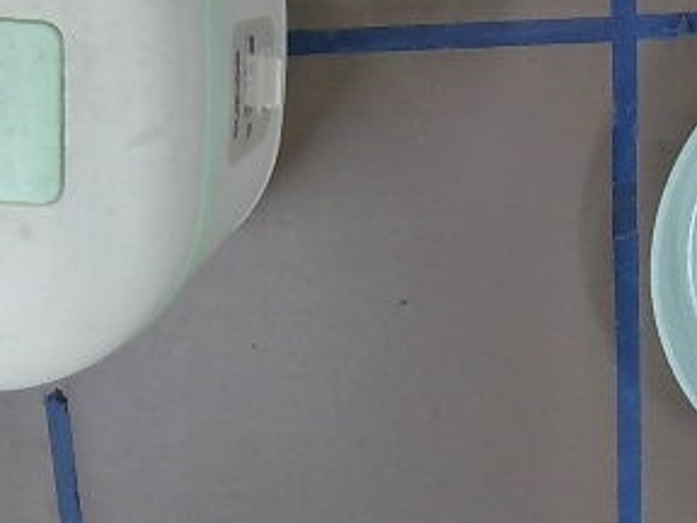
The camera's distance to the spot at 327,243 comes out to 18.6 inches.
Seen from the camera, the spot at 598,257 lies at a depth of 18.0 inches.
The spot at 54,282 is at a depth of 11.6 inches.
